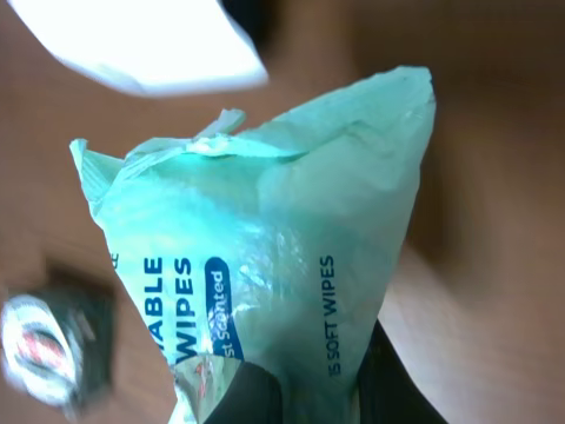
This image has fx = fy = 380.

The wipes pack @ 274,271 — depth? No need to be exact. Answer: 7cm
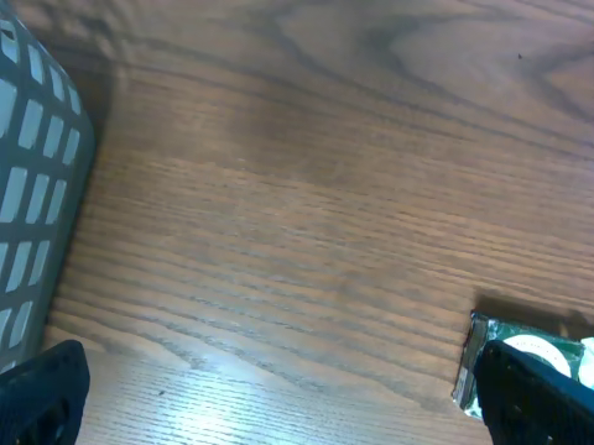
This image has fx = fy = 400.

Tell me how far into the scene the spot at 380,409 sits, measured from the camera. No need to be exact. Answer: 28cm
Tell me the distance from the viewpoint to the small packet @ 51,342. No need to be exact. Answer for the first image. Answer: 22cm
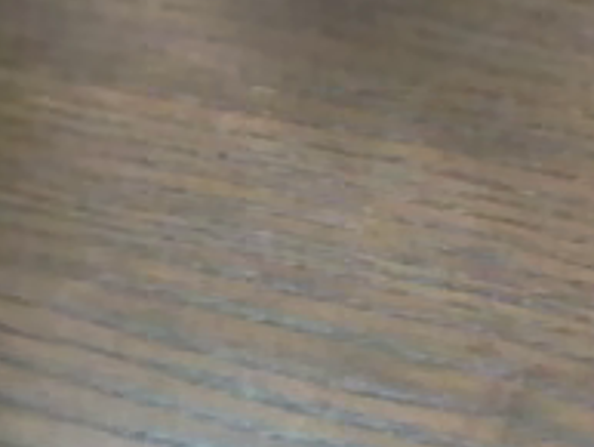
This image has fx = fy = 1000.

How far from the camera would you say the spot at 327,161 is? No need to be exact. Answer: 28cm
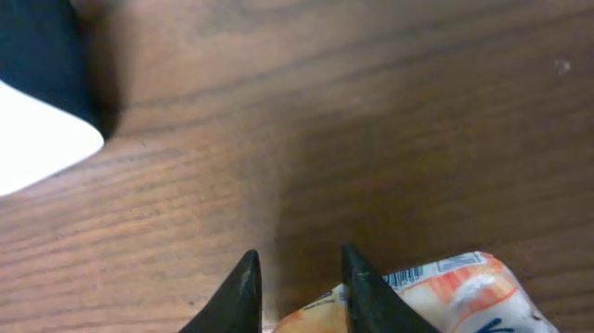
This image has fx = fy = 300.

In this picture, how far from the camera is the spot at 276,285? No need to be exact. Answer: 11cm
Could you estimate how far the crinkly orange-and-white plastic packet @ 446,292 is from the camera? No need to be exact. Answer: 9cm
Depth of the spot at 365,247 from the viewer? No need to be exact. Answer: 10cm
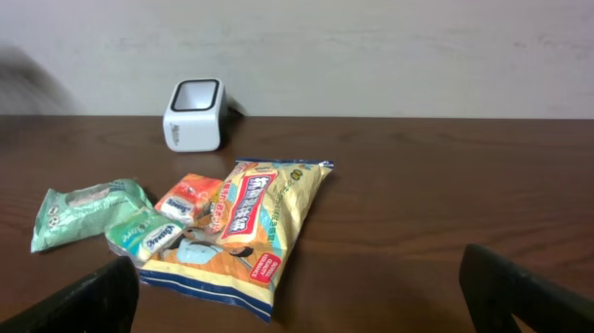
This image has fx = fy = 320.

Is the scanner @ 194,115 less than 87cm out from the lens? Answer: yes
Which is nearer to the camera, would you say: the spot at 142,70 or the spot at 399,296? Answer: the spot at 399,296
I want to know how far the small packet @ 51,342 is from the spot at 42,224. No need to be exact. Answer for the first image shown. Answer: 8cm
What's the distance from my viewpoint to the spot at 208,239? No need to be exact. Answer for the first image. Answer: 8cm
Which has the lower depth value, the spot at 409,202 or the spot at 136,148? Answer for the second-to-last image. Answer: the spot at 409,202
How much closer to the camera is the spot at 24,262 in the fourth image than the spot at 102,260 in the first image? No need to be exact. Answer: 9cm
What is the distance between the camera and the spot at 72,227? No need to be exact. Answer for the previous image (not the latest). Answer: 14cm
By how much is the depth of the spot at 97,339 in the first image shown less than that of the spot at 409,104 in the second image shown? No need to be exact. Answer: 6cm
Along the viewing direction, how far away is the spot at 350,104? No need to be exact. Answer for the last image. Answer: 60cm
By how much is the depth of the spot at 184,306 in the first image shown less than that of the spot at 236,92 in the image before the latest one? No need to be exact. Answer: 5cm
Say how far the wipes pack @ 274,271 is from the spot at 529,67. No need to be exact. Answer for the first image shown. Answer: 14cm
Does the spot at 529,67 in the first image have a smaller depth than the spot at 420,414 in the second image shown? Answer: yes
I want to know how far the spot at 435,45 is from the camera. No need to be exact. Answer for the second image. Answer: 29cm
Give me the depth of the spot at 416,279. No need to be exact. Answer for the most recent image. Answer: 29cm
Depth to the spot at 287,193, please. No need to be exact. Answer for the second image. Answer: 28cm
